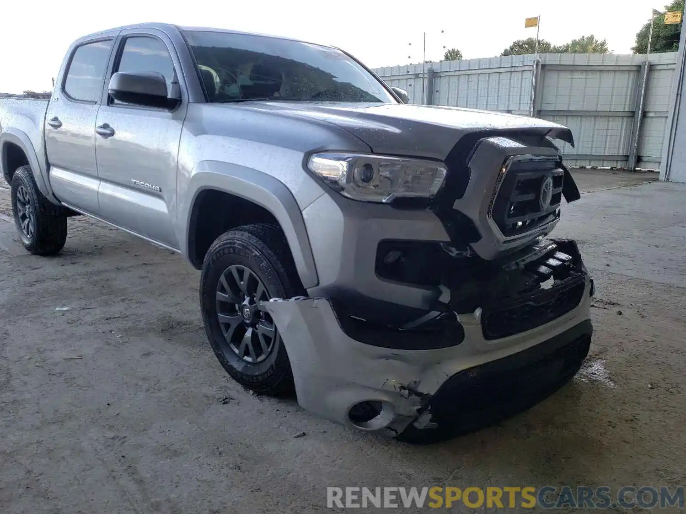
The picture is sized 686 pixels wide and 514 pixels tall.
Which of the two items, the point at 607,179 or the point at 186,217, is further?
the point at 607,179

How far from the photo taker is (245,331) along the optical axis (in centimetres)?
269

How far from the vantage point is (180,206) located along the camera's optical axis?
9.32 feet

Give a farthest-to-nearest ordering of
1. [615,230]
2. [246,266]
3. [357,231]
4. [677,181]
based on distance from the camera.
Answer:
1. [677,181]
2. [615,230]
3. [246,266]
4. [357,231]

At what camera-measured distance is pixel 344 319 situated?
6.67ft

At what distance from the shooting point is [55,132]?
4.19 m

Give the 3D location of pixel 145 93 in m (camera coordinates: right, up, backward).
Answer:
(-1.00, 0.83, -2.83)

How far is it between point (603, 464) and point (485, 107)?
13508mm

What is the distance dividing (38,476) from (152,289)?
88.4 inches

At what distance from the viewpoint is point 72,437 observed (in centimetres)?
229

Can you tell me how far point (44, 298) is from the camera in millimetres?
3952

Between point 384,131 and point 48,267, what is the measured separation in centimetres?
375

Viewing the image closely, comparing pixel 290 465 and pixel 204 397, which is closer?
pixel 290 465

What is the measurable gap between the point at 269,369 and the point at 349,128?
1.09 metres

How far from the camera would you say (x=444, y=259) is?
2.12 meters

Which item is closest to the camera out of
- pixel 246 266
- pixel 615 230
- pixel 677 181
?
pixel 246 266

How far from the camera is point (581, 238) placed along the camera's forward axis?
19.9 feet

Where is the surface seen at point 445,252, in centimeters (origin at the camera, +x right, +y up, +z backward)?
(38, 2, -211)

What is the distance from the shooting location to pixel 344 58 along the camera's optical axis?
3.89 m

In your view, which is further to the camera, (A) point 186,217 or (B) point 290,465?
(A) point 186,217

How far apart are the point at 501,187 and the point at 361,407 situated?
1004 mm

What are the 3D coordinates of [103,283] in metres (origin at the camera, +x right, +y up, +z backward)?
(-1.86, -0.20, -4.33)

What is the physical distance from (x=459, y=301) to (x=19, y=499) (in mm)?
1695
